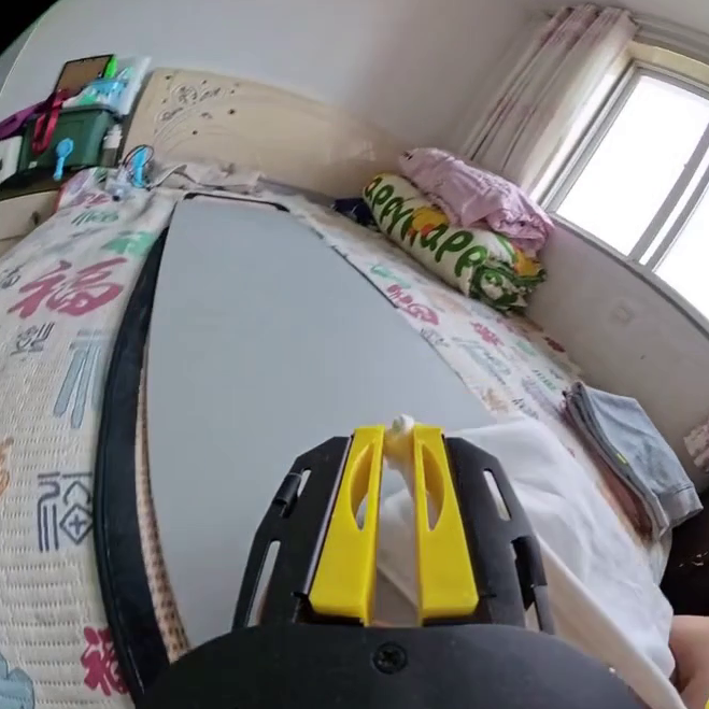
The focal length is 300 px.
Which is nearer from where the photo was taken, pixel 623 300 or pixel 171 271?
pixel 171 271

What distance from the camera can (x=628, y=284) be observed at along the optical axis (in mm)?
1259

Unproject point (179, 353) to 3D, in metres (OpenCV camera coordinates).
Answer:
(-0.252, -0.012, 0.405)

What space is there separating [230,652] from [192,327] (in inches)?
19.61

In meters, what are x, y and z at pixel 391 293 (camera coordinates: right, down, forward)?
(0.115, -0.201, 0.983)

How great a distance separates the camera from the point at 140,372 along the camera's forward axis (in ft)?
1.168

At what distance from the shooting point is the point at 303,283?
0.751 meters

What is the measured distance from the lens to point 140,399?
323 mm

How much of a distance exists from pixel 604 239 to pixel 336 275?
2.015 m

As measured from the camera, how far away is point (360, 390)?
18.52 inches

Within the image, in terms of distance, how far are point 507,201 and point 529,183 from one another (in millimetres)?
662

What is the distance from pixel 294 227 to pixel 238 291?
74.9 cm

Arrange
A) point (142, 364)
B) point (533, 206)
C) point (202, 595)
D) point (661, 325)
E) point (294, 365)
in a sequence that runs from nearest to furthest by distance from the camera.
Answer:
point (202, 595), point (142, 364), point (294, 365), point (661, 325), point (533, 206)

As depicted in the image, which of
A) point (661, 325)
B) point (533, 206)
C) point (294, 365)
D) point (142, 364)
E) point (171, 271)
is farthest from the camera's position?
point (533, 206)

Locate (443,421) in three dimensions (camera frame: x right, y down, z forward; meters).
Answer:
(0.146, 0.106, 0.470)

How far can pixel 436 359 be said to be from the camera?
0.658 m

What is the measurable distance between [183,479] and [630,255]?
2380mm

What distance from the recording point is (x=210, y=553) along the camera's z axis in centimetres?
20.9

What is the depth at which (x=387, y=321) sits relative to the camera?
73.5cm

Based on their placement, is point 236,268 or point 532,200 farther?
point 532,200

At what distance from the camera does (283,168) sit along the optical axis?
2.069 metres

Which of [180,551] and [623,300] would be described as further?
[623,300]

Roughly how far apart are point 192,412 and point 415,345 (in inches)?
19.10
